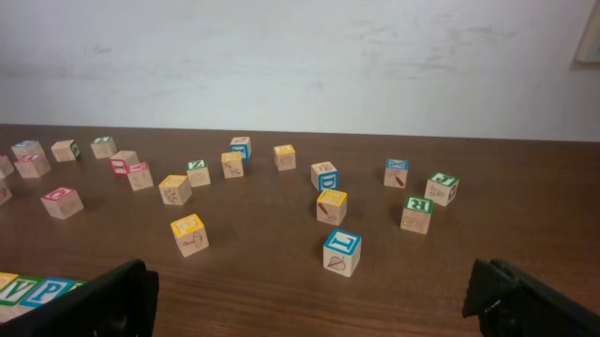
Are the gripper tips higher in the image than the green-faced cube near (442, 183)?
No.
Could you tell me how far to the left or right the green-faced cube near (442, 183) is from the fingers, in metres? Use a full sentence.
Centering the tool tip on the green-faced cube near (442, 183) calls for a sideways translation of 0.20 m to the right.
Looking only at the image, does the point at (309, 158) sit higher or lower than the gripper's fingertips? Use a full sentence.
In the image, the point at (309, 158) appears higher than the gripper's fingertips.
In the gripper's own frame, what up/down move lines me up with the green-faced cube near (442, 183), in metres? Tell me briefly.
The gripper should go 0.12 m down.
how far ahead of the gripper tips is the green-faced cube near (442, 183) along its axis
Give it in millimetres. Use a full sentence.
Only counting the approach direction, the green-faced cube near (442, 183) is forward of the fingertip plane by 295 mm.
